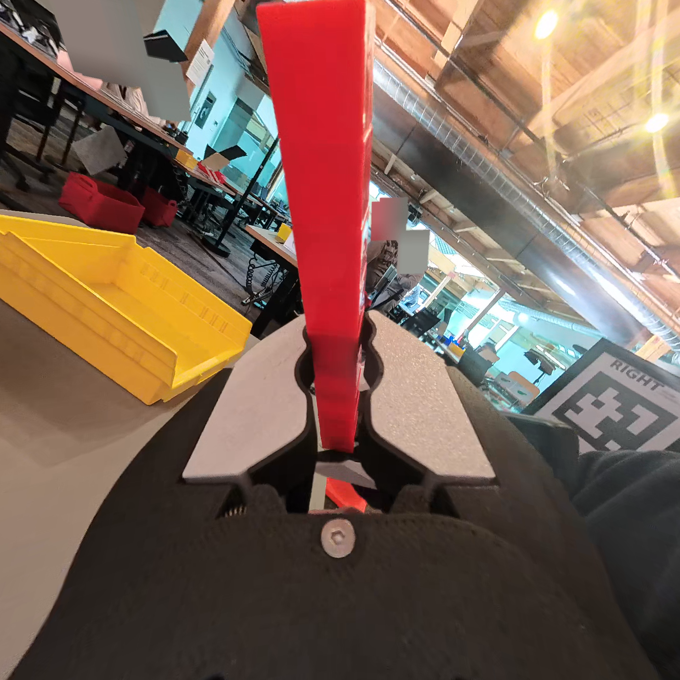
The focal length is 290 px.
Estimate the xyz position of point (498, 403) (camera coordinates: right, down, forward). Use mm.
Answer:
(1718, 684, 3086)

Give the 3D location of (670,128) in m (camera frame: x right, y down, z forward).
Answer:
(2.852, -1.824, 2.464)

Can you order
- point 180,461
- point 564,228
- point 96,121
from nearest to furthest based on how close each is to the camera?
point 180,461 → point 96,121 → point 564,228

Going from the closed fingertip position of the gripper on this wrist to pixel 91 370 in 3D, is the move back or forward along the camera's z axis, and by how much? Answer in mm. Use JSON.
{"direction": "forward", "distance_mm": 235}

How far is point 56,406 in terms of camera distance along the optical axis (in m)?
0.315

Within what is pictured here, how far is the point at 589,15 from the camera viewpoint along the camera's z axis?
2.159 m

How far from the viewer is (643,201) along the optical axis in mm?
2837

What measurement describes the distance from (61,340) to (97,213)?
2447mm

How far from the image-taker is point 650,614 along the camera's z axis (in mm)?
237

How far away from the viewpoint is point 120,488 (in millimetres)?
60

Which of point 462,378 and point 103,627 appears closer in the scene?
point 103,627

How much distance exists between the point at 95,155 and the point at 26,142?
660 mm

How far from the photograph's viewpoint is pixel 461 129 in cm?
323.9

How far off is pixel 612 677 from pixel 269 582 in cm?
4.6

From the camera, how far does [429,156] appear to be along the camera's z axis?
3784 mm

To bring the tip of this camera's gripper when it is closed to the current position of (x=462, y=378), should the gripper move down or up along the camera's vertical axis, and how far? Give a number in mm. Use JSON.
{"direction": "down", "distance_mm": 22}

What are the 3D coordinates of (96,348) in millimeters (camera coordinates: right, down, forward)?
(-316, 11, 371)

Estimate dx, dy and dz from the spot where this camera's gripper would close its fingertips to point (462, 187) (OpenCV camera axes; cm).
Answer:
(165.8, -206.2, 373.4)

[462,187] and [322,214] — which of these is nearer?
[322,214]

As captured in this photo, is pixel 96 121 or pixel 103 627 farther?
pixel 96 121

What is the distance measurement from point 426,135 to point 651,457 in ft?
14.575

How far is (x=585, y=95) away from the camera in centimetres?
246.7

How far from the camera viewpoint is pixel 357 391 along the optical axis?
14.2 centimetres

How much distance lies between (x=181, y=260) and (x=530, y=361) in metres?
3.987

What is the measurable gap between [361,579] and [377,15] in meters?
4.831

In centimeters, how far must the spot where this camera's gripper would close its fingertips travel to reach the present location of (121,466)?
32.0

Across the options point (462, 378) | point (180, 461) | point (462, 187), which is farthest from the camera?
point (462, 187)
